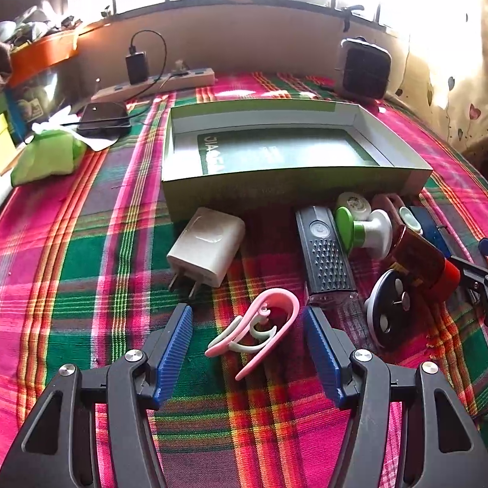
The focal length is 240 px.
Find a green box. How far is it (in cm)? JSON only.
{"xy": [232, 157], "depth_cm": 21.4}
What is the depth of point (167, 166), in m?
0.164
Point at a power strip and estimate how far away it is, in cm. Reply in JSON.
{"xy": [202, 78], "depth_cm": 37.4}
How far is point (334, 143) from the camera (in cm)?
24.3
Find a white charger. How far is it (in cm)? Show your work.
Pixel: (202, 253)
Opposite edges: (176, 241), (228, 266)
Size in pixels = √((228 - 176)² + (266 - 241)²) = 58 px
Physical size ≈ 3.3 cm
Distance = focal length × physical size / size in pixels = 240 × 3.3 / 58 = 13.7 cm
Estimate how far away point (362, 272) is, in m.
0.144
